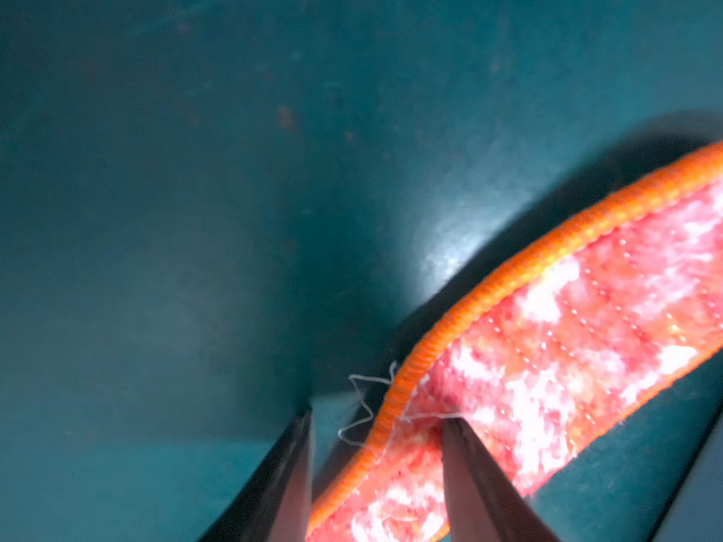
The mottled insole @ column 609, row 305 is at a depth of 0.076 meters.
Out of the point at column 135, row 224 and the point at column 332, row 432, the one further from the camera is the point at column 332, row 432.
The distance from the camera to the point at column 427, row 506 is 0.107 meters.
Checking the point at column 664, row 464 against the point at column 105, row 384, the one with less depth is the point at column 105, row 384.
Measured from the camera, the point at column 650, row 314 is 0.076 meters away.
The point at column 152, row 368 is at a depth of 0.084 meters.
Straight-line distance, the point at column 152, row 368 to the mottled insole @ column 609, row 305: 0.121 meters.
